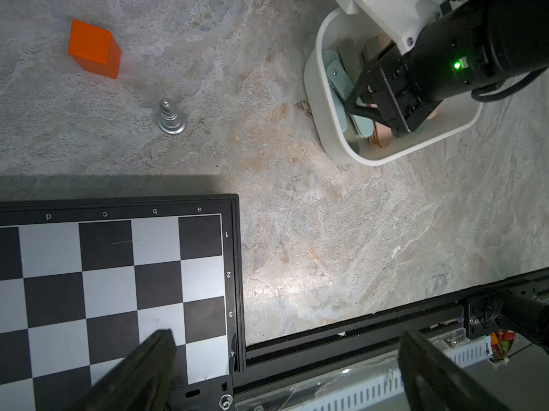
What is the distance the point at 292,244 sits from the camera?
0.992ft

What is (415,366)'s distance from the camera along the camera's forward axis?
0.078 metres

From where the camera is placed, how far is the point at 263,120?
0.942 feet

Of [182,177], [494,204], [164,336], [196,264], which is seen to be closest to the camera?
[164,336]

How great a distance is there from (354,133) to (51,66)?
330 mm

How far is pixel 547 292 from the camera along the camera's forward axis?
0.460 meters

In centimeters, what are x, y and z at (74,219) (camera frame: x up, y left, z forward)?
(-1.1, 16.8, 20.2)

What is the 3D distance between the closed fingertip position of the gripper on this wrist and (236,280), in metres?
0.153

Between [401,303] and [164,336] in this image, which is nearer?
[164,336]

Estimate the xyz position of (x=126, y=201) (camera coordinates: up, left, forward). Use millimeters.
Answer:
(3, 132, 213)

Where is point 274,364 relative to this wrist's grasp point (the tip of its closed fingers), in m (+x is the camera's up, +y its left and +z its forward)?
(-0.142, 0.003, 0.202)

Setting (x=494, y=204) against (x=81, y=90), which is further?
(x=494, y=204)

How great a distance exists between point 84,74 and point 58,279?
0.597 ft

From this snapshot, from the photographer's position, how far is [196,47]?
0.866 feet

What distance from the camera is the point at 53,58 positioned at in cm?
22.9

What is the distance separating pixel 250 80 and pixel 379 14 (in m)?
0.147

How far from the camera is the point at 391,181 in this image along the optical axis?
0.346 meters

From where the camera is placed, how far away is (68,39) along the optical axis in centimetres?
23.2

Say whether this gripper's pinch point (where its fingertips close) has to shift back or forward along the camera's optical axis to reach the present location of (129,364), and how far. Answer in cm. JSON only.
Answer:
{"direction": "back", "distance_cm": 1.9}

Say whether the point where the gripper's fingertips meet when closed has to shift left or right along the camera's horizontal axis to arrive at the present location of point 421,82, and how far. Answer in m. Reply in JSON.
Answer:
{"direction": "right", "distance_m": 0.124}

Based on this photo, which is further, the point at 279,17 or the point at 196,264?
the point at 279,17

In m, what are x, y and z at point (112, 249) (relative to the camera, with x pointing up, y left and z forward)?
(-0.037, 0.143, 0.210)

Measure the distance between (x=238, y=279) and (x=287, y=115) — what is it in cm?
19.6

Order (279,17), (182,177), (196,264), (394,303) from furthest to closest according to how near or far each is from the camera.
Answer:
(394,303), (279,17), (182,177), (196,264)

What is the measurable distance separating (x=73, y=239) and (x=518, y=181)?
0.693m

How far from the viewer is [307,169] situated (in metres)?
0.306

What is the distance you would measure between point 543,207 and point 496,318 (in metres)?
0.257
